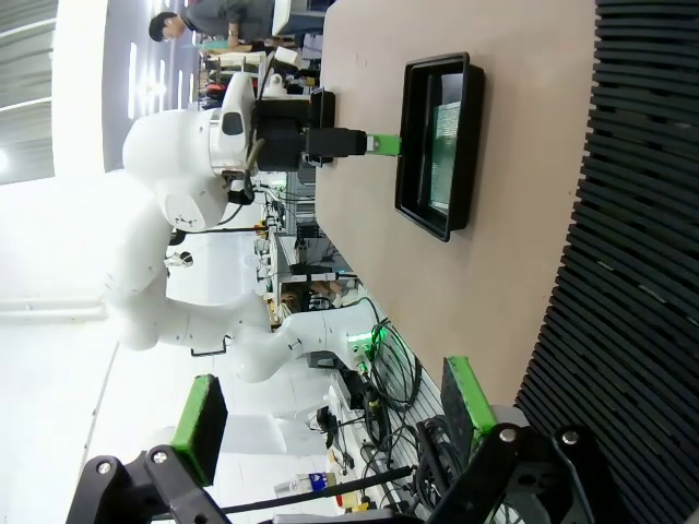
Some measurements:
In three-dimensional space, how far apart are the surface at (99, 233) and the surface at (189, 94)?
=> 14.6 feet
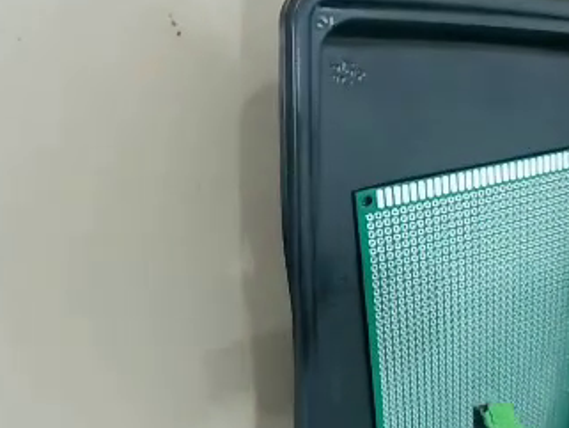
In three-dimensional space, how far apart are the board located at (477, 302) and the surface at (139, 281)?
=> 0.3 feet
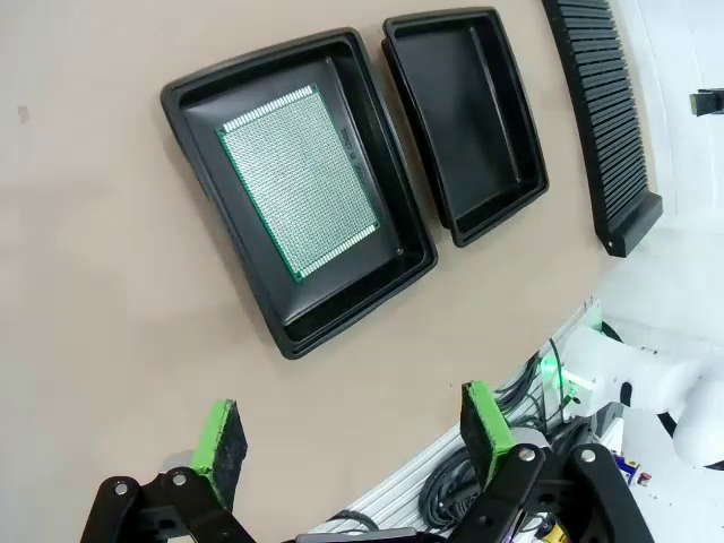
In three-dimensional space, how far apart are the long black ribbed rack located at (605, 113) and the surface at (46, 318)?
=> 2.0 feet
